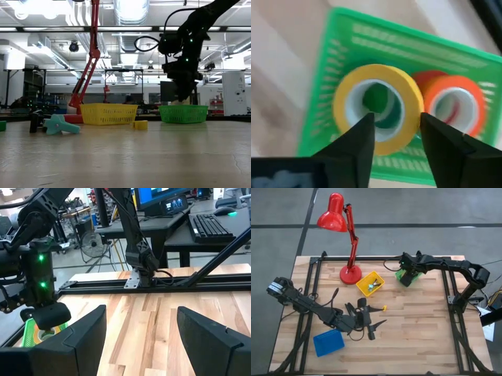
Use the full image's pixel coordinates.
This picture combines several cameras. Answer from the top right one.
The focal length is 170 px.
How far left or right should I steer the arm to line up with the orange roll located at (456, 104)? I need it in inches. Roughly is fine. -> right: 2 inches
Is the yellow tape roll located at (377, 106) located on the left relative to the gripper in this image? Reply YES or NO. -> YES
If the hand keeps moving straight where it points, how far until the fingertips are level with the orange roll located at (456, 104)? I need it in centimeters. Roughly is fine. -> ~4 centimeters
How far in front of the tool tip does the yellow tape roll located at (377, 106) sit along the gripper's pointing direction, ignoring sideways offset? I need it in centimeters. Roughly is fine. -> ~4 centimeters
